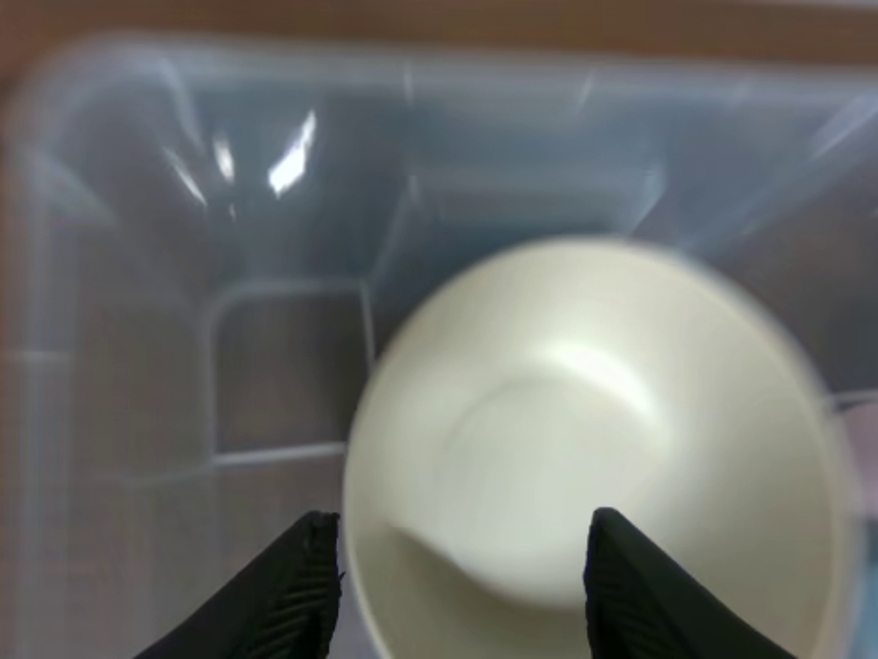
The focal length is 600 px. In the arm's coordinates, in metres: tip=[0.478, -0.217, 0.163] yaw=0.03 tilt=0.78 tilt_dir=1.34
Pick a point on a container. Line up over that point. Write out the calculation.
Container: at (258, 185)
Spot straight below the gripper: (370, 524)
Offset right in the image ≈ -0.040 m
Offset up in the image ≈ 0.097 m
Image right, in the arm's axes = (cos(yaw), sin(yaw)) = (cos(0.03), sin(0.03)) = (1.000, 0.030)
Image up, in the arm's axes = (-sin(yaw), cos(yaw)) = (-0.030, 1.000)
Move = offset right · image right + offset up · image up = -0.040 · (1.000, 0.030) + 0.097 · (-0.030, 1.000) = (-0.043, 0.096) m
New position = tip + move = (0.478, -0.217) + (-0.043, 0.096) = (0.435, -0.121) m
Distance to move = √((-0.043)² + 0.096²) = 0.105 m
Lined up before moving (within 0.02 m)? 0.105 ≥ 0.02, so no
